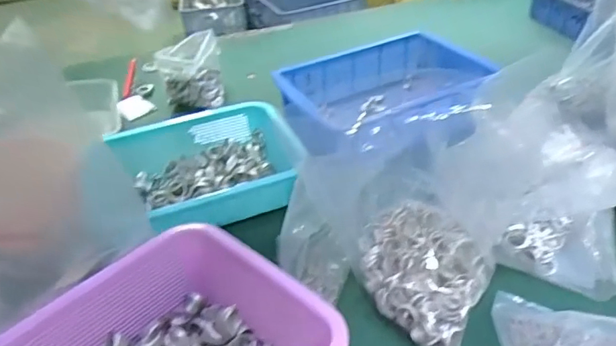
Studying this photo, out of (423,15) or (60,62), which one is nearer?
(60,62)

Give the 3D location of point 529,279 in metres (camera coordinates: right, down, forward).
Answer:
(0.236, 0.114, 0.516)

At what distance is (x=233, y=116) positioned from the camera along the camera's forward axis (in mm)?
702

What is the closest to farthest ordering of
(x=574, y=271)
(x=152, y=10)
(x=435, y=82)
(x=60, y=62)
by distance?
(x=574, y=271) < (x=435, y=82) < (x=60, y=62) < (x=152, y=10)

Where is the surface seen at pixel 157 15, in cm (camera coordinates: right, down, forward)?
(-75.4, -79.0, 242.2)

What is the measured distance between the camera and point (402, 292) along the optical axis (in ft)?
1.528

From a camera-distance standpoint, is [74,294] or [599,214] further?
[599,214]

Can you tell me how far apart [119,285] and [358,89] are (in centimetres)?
51.1

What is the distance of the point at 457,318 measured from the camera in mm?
441

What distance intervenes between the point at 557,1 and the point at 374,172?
0.696 meters

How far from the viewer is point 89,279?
451 millimetres

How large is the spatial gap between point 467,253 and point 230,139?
14.17 inches

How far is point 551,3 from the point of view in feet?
3.301

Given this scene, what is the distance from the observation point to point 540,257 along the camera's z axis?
20.17 inches

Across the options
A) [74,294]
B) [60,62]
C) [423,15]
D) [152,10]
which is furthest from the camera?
[152,10]

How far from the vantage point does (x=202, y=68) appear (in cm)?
81.4

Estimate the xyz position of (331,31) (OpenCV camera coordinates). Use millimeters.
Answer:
(59, -348, 1192)

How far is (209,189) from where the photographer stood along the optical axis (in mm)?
626

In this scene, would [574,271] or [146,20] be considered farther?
[146,20]

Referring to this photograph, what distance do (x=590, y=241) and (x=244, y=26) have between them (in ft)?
7.410

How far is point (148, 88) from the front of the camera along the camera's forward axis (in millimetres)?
869

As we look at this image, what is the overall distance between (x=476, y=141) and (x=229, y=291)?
14.48 inches

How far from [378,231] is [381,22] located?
835 mm
